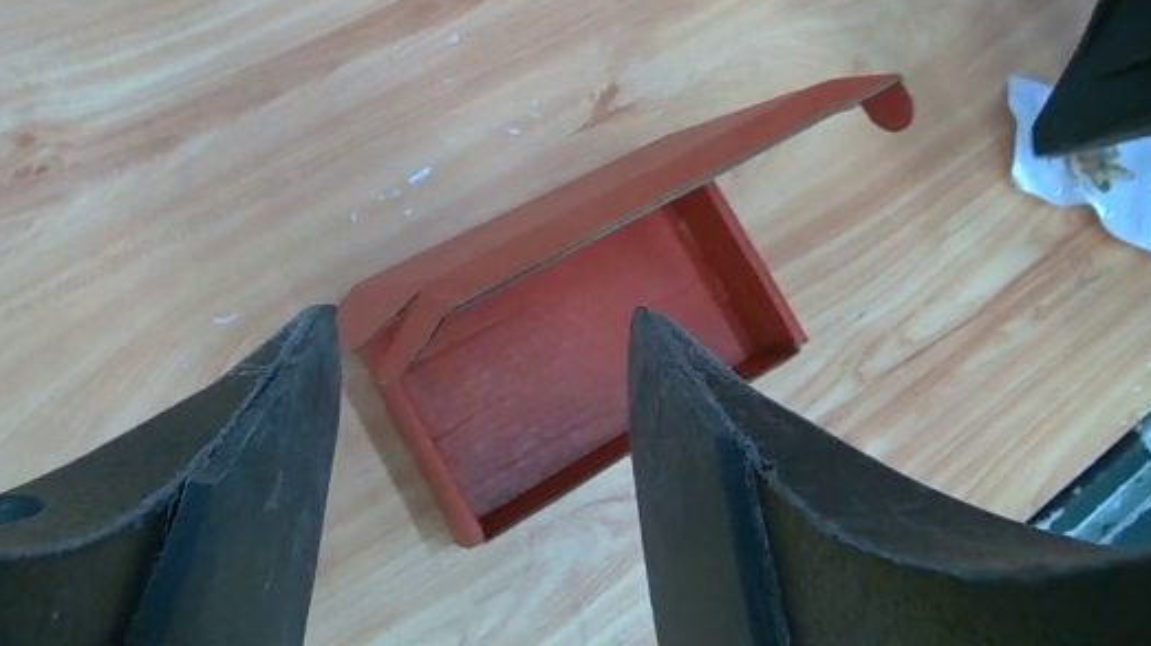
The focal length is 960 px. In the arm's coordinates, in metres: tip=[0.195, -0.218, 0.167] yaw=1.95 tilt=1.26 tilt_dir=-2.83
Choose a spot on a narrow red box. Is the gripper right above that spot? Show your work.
Narrow red box: at (517, 371)
Spot straight below the gripper: (380, 446)
Gap right in the image ≈ 0.043 m
Gap up in the image ≈ 0.026 m
Image right, in the arm's axes = (cos(yaw), sin(yaw)) = (cos(1.95), sin(1.95)) = (-0.370, 0.929)
Image up, in the arm's axes = (-sin(yaw), cos(yaw)) = (-0.929, -0.370)
Move = gap right × image right + gap up × image up = 0.043 × (-0.370, 0.929) + 0.026 × (-0.929, -0.370) = (-0.040, 0.030) m
Goal = tip + move = (0.195, -0.218) + (-0.040, 0.030) = (0.155, -0.188) m
Length of the move = √((-0.040)² + 0.030²) = 0.050 m
Lined up (within 0.02 m)? 0.050 ≥ 0.02, so no
